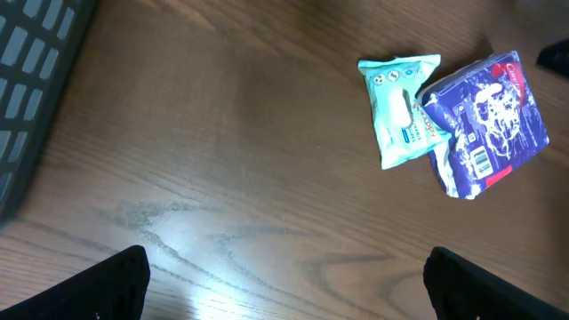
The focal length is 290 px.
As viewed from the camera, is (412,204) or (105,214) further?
(412,204)

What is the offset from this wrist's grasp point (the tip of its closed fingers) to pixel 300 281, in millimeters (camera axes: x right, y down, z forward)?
(17, 107, 240)

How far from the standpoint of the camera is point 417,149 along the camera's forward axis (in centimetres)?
32.6

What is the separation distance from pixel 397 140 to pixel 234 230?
0.692 ft

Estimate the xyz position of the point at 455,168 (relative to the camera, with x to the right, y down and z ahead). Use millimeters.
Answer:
(189, 9, 321)

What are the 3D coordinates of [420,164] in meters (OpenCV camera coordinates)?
(0.167, 0.005, 0.360)

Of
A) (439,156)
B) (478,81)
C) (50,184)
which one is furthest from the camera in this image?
(439,156)

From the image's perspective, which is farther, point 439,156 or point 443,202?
point 443,202

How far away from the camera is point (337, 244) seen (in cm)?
34.2

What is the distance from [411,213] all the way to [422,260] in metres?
0.06

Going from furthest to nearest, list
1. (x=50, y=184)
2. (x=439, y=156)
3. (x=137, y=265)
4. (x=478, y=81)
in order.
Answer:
(x=439, y=156) → (x=478, y=81) → (x=50, y=184) → (x=137, y=265)

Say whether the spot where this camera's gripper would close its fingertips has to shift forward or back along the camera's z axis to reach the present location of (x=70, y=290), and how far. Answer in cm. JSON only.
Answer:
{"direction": "back", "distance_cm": 3.1}

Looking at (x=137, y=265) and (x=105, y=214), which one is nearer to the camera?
(x=137, y=265)

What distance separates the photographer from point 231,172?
0.32 m

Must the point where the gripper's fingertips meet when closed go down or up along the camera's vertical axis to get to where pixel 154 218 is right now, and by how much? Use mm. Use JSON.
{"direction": "down", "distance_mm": 27}

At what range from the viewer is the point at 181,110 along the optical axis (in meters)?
0.31

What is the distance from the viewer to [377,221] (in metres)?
0.35

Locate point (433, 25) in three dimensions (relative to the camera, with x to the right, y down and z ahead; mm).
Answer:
(184, -170, 359)

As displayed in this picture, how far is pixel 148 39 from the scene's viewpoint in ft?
0.98

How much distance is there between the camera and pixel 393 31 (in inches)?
13.75

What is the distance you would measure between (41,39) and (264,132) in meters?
0.20

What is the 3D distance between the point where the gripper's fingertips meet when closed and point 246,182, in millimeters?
230

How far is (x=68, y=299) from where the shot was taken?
62 millimetres

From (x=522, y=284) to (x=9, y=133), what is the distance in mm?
598

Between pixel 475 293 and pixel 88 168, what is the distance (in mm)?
332

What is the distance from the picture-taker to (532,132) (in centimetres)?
32.3

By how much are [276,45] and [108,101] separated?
0.19m
